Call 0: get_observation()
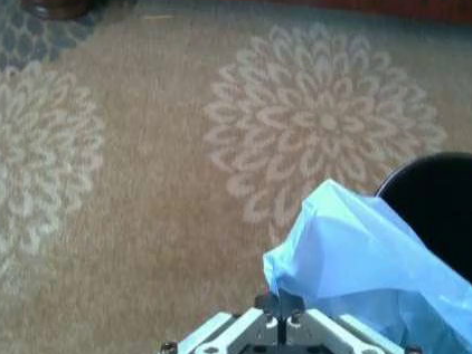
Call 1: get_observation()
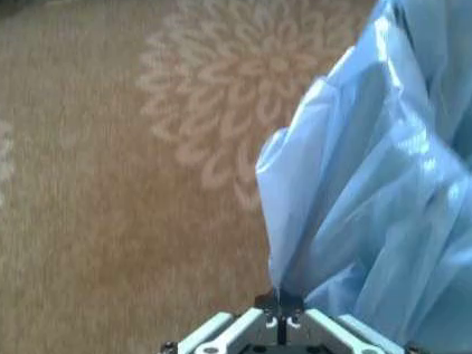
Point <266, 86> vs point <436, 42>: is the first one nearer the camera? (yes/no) No
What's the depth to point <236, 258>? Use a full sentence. Seen from the camera, point <236, 258> lies at a depth of 42cm.
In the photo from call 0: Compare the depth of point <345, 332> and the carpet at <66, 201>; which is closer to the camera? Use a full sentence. Checking point <345, 332> against the carpet at <66, 201>, the one with less depth is point <345, 332>.
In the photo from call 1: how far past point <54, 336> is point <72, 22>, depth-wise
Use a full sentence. Compared with point <54, 336>, point <72, 22> is farther from the lens by 27cm.
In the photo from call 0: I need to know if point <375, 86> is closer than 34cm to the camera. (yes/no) No
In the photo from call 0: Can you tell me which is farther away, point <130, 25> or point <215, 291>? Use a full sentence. Comparing point <130, 25> with point <215, 291>, the object at greater depth is point <130, 25>.
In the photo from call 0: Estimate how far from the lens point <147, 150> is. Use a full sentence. The z-distance from the camera to point <147, 150> is 61cm.
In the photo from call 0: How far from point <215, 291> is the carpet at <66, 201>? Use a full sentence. Measured in 3D, the distance from the carpet at <66, 201> to point <215, 291> is 25cm.
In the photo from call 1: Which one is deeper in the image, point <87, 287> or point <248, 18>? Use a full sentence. Of the two, point <248, 18> and point <87, 287>, the farther is point <248, 18>.
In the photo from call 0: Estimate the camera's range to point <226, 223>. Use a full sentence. The estimated depth of point <226, 223> from the camera is 56cm.
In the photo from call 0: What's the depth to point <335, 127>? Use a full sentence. The z-distance from the camera to point <335, 127> is 66cm.
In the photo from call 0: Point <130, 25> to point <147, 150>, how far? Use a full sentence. Point <130, 25> and point <147, 150> are 26cm apart.
